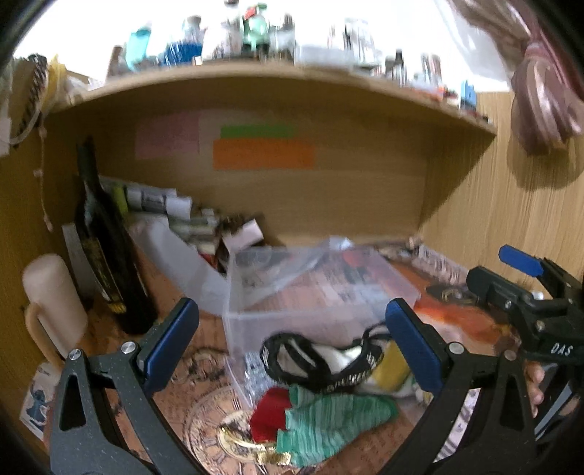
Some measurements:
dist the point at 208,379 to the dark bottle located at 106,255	19.8 cm
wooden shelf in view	Yes
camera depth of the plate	Plate not found
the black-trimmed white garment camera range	20.3 cm
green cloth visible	Yes
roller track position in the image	No roller track in this image
